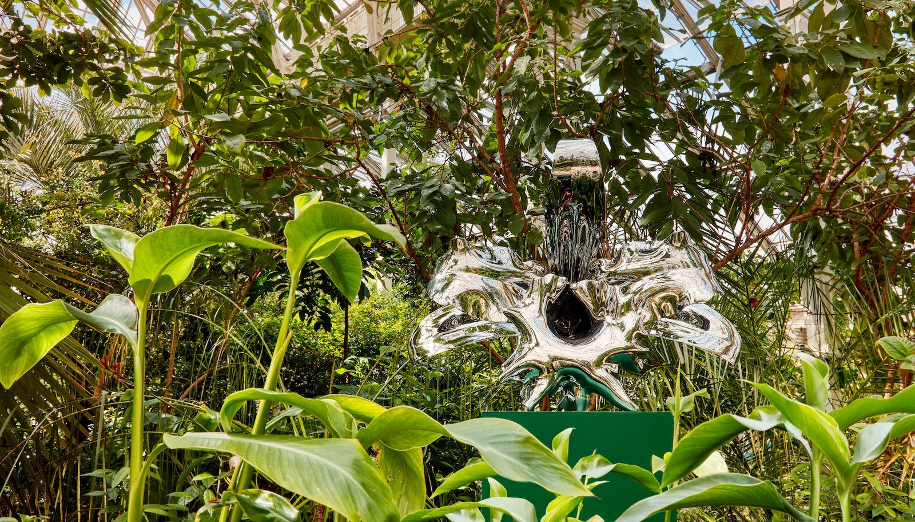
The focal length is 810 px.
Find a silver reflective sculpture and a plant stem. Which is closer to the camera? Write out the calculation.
Silver reflective sculpture: pixel (575, 297), depth ≈ 302.0 cm
Plant stem: pixel (815, 483), depth ≈ 173.1 cm
Depths: 173.1 < 302.0
Closer to the camera: plant stem
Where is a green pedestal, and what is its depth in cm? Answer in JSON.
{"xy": [602, 442], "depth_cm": 257.6}
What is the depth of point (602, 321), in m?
2.939
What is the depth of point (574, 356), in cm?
283.3
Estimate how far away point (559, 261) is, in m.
3.097
